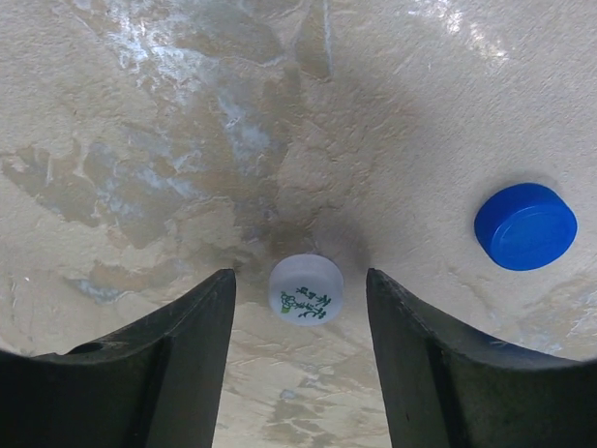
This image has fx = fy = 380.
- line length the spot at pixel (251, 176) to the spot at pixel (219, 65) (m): 0.037
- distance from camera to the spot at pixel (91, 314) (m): 0.176
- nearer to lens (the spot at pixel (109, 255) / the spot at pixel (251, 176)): spot at pixel (251, 176)
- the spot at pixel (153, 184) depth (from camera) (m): 0.137
